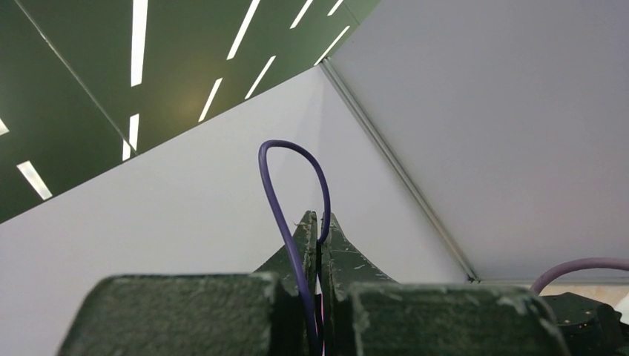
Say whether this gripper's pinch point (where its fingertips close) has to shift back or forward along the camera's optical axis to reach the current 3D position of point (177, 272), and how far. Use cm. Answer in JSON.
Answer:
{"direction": "forward", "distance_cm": 56.7}

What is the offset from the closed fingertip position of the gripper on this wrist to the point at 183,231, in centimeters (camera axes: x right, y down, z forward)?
(-31.8, 10.6, 59.6)

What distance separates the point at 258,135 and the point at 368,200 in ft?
1.337

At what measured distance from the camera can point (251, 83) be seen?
3.544 m

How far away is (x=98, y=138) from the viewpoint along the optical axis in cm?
274.1

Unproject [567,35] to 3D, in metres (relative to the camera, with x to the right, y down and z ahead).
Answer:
(0.512, -0.294, 0.655)

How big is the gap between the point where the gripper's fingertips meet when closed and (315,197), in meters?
0.803

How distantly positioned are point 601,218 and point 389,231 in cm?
55.1

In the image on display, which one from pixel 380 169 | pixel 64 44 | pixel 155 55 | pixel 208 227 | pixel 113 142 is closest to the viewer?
pixel 208 227

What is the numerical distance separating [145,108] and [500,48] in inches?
119.75

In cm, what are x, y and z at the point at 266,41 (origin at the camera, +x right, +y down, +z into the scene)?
(-52.9, -135.5, 317.8)

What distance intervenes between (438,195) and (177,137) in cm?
83.5

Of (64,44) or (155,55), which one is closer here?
(64,44)

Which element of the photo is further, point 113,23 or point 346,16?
point 346,16

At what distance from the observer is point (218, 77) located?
321.1 cm

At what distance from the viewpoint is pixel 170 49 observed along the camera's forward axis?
262.6 centimetres

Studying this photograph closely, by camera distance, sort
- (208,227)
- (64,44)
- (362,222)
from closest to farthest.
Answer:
(208,227), (362,222), (64,44)

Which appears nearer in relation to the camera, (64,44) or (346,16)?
(64,44)

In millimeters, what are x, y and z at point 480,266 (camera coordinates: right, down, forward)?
(572, 316, 1135)

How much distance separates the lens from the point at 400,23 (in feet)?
2.875

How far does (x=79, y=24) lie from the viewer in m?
2.070

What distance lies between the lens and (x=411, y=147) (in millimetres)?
1068

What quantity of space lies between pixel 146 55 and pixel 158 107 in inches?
24.69

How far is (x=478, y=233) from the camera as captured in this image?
1066 mm

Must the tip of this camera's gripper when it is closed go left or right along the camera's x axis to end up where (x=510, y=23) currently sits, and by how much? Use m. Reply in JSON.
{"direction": "right", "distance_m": 0.427}

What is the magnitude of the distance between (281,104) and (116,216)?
0.538 m

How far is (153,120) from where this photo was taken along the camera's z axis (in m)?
3.136
